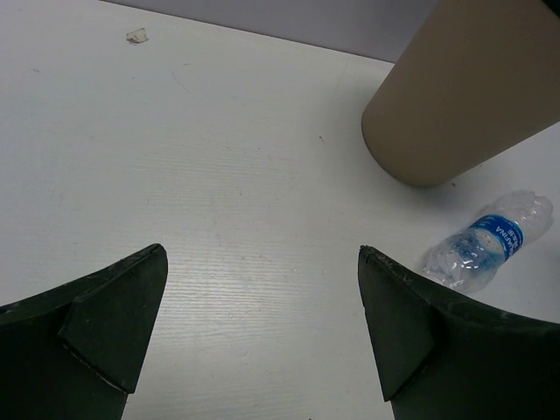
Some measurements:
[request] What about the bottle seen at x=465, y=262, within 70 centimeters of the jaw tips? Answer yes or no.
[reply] yes
